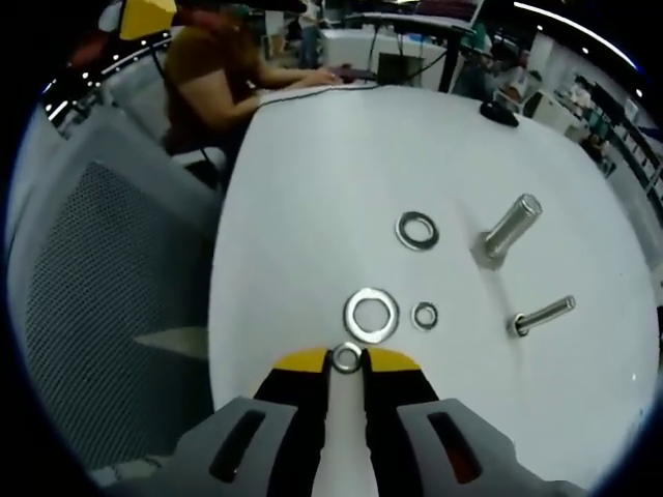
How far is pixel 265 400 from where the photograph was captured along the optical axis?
0.060 m

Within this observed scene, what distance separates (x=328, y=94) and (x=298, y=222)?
0.285 meters

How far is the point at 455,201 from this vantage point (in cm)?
18.2

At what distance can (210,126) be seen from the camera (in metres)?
0.417

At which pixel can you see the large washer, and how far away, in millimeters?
[372, 316], 135 millimeters

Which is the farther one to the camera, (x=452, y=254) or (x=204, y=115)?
(x=204, y=115)

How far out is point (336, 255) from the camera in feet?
0.514

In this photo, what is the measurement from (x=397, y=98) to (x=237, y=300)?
38.3cm

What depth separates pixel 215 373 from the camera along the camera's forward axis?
0.375 ft

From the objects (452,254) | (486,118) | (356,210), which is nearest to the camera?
(452,254)

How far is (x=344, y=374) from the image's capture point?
0.384 ft

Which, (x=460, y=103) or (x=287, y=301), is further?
(x=460, y=103)

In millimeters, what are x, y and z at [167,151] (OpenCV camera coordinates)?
(-545, -322, 481)

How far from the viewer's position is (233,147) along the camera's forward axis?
18.97 inches

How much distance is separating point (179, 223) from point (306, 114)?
22.3 centimetres

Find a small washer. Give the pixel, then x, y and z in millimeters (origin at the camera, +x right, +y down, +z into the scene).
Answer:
(346, 357), at (4, 63, 122)

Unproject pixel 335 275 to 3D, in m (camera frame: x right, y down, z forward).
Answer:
(-0.003, 0.016, 0.149)

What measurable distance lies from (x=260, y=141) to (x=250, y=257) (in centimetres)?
16.6

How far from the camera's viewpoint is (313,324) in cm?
13.3
